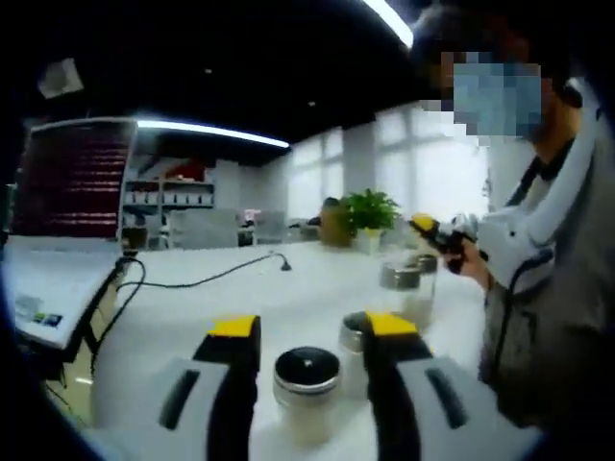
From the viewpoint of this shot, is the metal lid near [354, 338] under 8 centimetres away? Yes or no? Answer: No.
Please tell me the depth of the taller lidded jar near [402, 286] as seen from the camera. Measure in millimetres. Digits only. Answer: 216
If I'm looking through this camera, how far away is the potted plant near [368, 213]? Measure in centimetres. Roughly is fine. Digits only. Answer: 112
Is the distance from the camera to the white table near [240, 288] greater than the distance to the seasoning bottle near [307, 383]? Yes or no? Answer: Yes.
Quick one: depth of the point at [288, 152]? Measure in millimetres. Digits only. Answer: 4721
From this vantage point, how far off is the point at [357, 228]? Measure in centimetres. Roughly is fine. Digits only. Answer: 117
